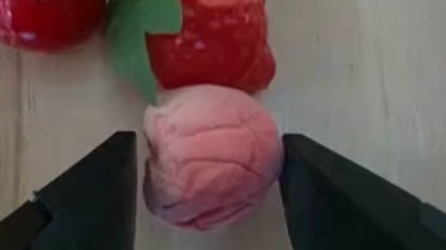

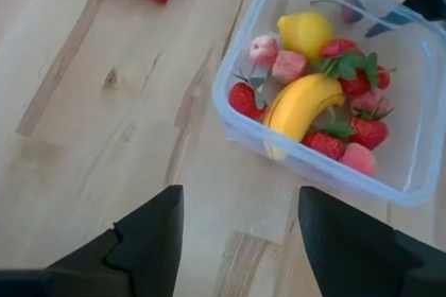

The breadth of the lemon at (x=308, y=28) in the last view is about 46 millimeters.
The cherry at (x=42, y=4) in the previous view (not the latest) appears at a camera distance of 103 millimeters.
